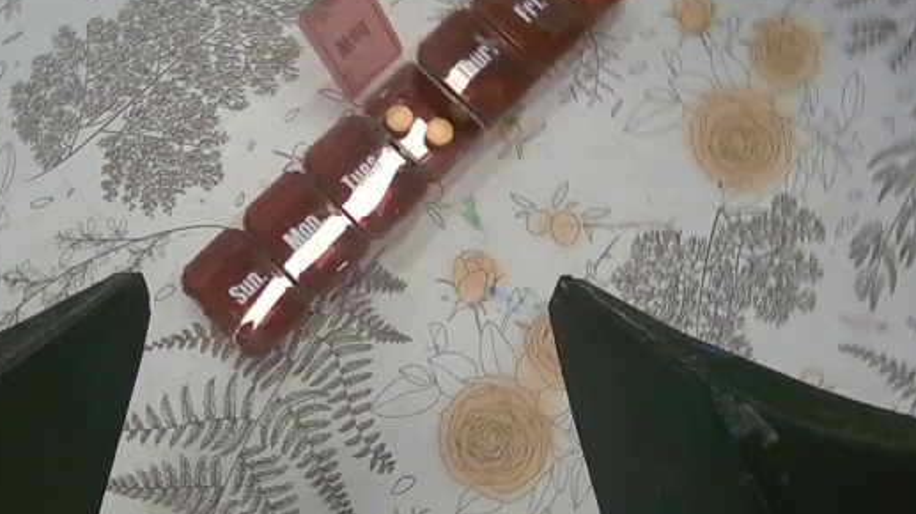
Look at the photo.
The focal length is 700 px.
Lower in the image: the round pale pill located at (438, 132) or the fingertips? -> The fingertips
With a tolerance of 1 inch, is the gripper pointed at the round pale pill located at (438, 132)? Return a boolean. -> False
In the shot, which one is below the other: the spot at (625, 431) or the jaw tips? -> The spot at (625, 431)
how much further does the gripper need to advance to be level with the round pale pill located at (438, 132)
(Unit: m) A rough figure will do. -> 0.09 meters
